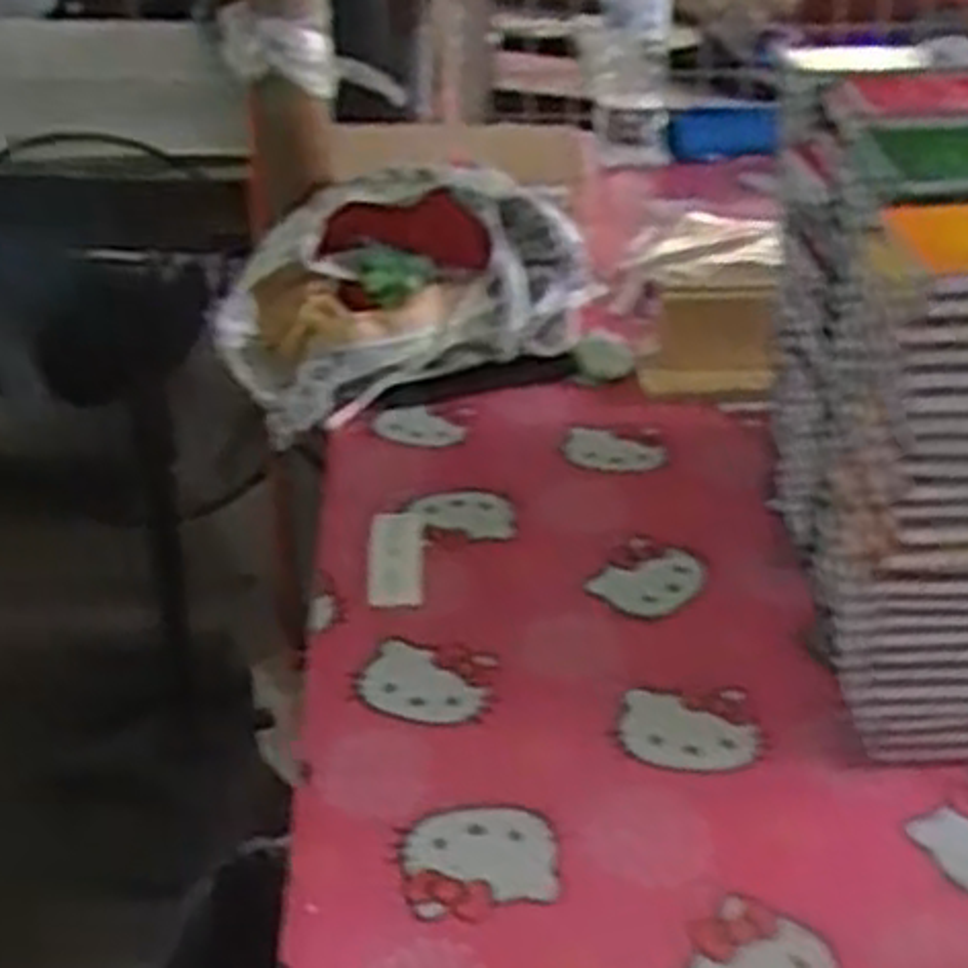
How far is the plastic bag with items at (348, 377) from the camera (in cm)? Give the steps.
Edges: (217, 353), (578, 229)
Physical size ≈ 31.7 cm
Size in the image = √((578 − 217)² + (353 − 229)²) = 382 px
Focal length ≈ 1370 px
Depth = focal length × physical size / size in the image = 1370 × 31.7 / 382 = 113.7 cm
